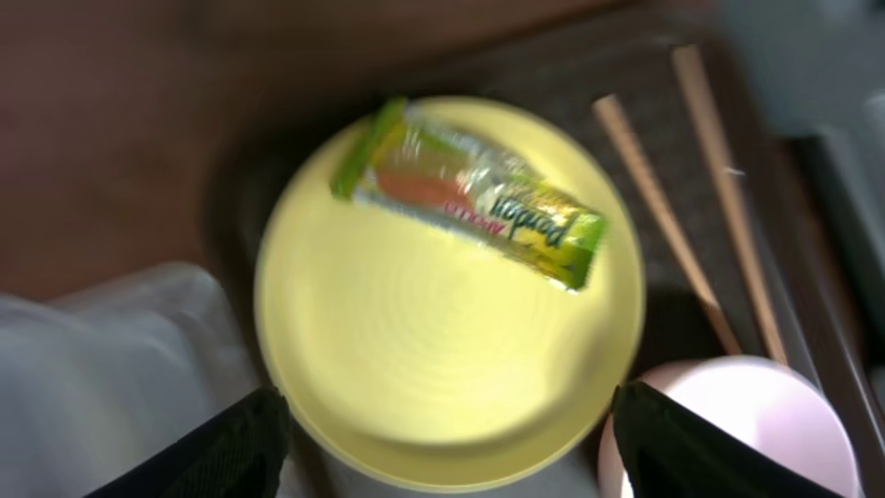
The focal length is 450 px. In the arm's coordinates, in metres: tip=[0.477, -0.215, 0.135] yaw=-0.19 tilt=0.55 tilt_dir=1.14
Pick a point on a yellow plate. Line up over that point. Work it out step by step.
Yellow plate: at (447, 365)
Spot straight below the gripper: (404, 337)
Error right in the image ≈ 0.021 m
Error up in the image ≈ -0.015 m
Image right, in the arm's axes = (cos(yaw), sin(yaw)) = (cos(-0.19), sin(-0.19)) = (0.982, -0.189)
Image up, in the arm's axes = (-sin(yaw), cos(yaw)) = (0.189, 0.982)
Move = error right × image right + error up × image up = 0.021 × (0.982, -0.189) + (-0.015) × (0.189, 0.982) = (0.018, -0.019) m
Goal = tip + move = (0.477, -0.215) + (0.018, -0.019) = (0.495, -0.234) m
Length of the move = √(0.018² + (-0.019)²) = 0.026 m
Lined up before the move (within 0.02 m)? 0.026 ≥ 0.02, so no
